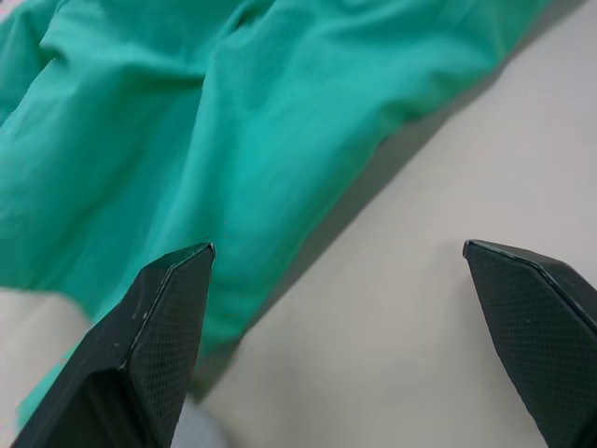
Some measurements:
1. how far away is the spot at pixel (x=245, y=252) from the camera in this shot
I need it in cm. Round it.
12
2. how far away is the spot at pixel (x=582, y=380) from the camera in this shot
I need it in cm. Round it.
6
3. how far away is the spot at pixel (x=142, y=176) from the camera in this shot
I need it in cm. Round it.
15
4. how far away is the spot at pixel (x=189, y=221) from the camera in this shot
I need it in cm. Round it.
12
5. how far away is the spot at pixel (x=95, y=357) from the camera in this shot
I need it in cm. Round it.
6
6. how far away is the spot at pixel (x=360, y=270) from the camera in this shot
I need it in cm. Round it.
13
